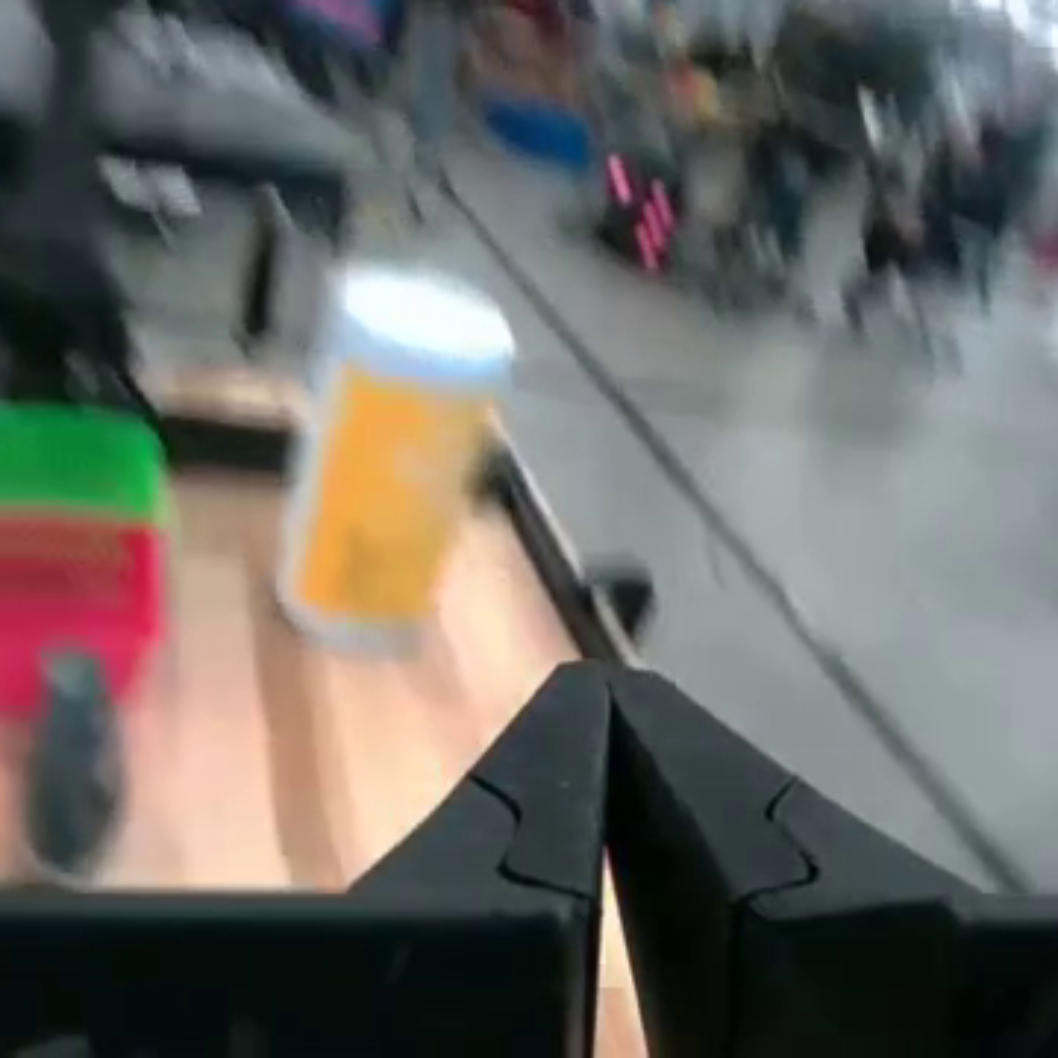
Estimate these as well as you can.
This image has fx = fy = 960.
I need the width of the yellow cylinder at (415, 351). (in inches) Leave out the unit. 4.1
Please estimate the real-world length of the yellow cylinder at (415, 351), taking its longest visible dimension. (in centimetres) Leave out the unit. 23.6
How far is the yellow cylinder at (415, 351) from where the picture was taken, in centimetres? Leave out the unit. 51.0
